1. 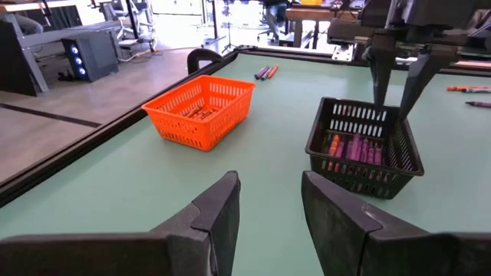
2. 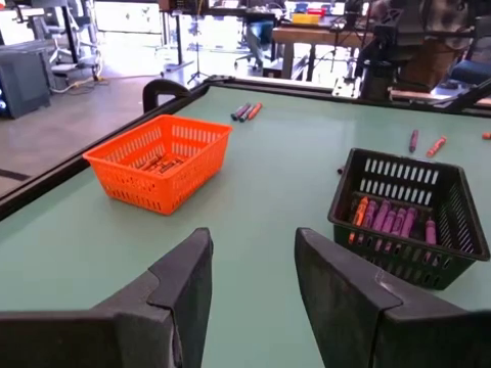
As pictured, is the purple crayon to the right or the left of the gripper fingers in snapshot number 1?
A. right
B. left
A.

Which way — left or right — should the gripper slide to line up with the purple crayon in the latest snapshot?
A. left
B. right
B.

